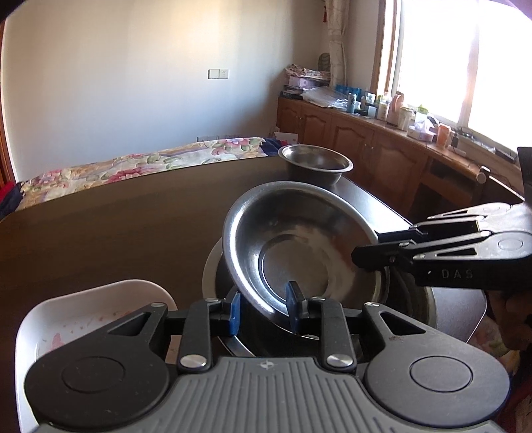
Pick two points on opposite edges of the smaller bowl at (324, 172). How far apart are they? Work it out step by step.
Real size ~ 10.8 cm
Edge pixels: (280, 157), (345, 172)
Size in pixels = sqrt((345 - 280)**2 + (172 - 157)**2) = 67 px
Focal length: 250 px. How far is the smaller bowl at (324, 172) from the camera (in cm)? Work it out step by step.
Depth = focal length * real size / size in pixels = 250 * 10.8 / 67 = 40.3 cm
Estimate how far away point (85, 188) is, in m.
0.881
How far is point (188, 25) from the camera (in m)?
1.376
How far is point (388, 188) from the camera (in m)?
1.317
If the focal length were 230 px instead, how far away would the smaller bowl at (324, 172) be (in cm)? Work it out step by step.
Depth = focal length * real size / size in pixels = 230 * 10.8 / 67 = 37.1 cm
